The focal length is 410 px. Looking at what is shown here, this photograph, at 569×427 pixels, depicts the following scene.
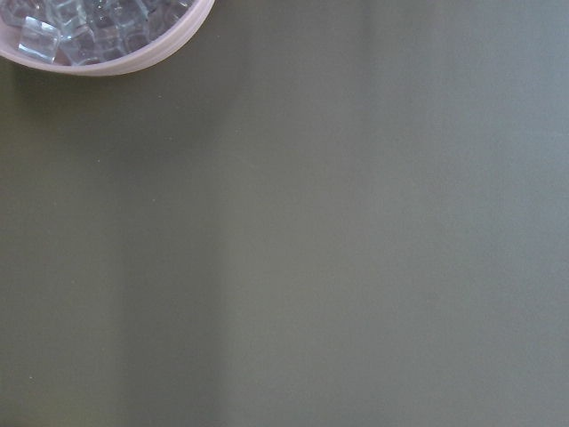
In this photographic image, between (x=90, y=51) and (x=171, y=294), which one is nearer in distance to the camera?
(x=90, y=51)

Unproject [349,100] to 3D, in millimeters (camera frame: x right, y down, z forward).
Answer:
(54, -94, 343)

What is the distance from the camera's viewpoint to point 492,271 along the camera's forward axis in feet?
1.145

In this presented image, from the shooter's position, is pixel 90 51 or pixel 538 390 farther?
pixel 538 390

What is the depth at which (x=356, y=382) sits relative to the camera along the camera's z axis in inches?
14.01

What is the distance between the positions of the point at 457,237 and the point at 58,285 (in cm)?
34.5

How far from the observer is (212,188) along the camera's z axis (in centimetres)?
34.9

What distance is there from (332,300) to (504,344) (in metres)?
0.152

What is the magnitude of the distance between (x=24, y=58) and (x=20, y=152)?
4.49 inches

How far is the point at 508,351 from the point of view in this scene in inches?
13.87

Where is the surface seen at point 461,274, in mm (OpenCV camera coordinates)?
(150, 53, 349)

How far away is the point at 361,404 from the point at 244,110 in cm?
27.1

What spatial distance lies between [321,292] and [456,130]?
0.581ft

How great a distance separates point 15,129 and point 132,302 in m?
0.178

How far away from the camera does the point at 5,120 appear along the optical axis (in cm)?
34.9

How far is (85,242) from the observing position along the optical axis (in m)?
0.353

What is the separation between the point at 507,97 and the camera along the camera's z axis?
0.341 m

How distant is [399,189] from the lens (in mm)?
346

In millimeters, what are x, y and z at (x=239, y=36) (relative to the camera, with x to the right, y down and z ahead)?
(-38, -146, 342)

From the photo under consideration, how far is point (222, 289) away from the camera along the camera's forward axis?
0.353m
